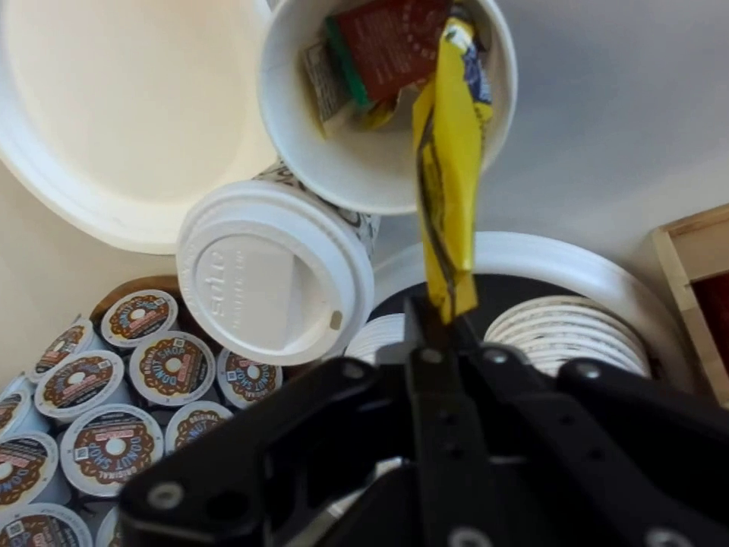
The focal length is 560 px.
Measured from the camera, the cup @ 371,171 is 231 millimeters away.
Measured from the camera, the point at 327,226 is 220 millimeters away.
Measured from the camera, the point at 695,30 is 256 millimeters away.
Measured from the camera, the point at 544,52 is 272 millimeters away.
